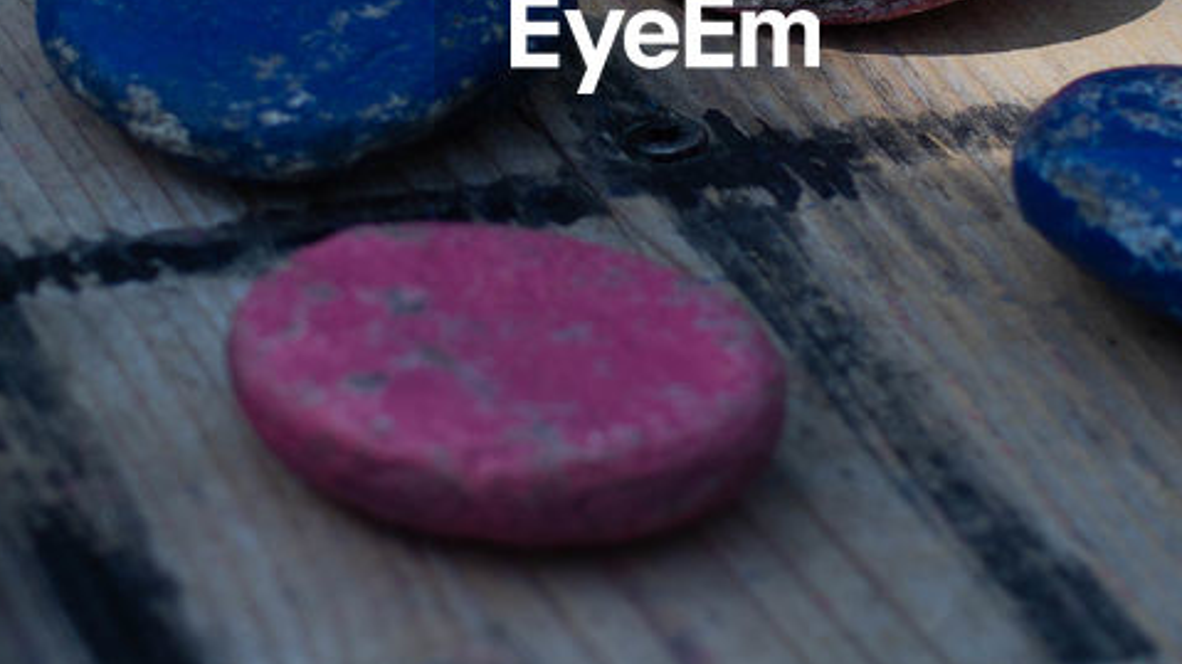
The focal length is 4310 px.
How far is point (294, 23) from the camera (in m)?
0.615
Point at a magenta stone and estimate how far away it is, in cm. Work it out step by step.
Location: (509, 381)
Edge pixels: (230, 349), (781, 418)
Span in pixels = √((781 - 230)² + (418 - 349)²) = 555 px
Real span ≈ 7.2 cm
Distance = focal length × real span / span in pixels = 4310 × 7.2 / 555 = 55.9 cm
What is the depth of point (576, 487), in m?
0.551
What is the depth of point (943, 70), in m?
0.659
